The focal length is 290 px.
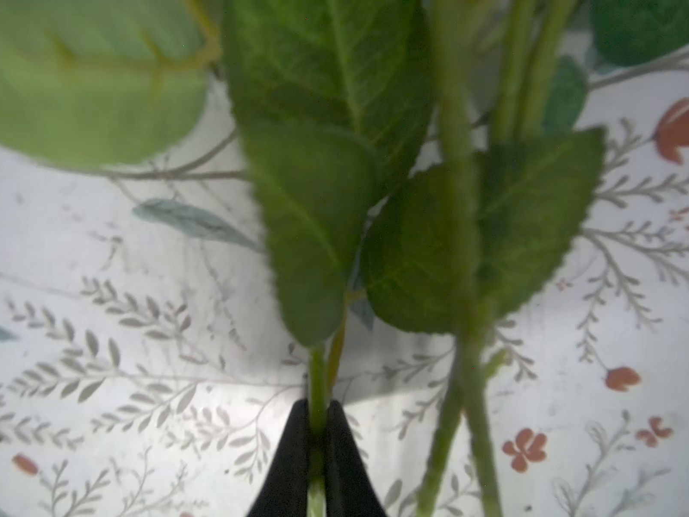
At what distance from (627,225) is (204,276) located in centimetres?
13.0

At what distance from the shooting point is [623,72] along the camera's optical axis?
85 millimetres

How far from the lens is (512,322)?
0.10 metres

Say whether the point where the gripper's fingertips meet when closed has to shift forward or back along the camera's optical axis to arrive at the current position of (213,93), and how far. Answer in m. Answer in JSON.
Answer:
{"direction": "back", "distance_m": 0.021}

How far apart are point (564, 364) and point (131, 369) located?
0.477ft

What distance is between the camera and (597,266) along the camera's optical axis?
0.10 m

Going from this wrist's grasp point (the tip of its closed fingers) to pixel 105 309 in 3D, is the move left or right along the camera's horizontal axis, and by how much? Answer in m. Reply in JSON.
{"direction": "left", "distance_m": 0.066}

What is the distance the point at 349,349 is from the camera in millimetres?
97

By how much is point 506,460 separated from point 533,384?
30mm

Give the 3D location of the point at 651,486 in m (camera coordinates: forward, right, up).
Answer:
(0.123, 0.114, -0.080)

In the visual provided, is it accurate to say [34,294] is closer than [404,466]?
Yes

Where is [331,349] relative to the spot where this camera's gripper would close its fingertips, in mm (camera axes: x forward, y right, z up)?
(1, 5, 21)

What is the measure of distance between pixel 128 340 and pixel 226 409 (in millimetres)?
39

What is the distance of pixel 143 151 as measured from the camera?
0.07 metres

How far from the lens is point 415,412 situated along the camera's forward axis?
0.10 metres

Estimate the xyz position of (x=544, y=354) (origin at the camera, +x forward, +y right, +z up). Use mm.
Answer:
(104, 66, -30)

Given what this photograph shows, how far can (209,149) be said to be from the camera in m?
0.08

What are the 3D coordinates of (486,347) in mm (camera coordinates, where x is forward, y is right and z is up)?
(102, 46, -28)

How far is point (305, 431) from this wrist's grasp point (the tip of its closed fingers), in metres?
0.02

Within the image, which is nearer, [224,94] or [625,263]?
[224,94]

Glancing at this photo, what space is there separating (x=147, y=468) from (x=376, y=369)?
0.09m

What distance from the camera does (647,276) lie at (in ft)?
0.33

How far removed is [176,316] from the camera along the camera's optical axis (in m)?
0.09

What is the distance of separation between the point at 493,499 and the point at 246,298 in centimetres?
11.8
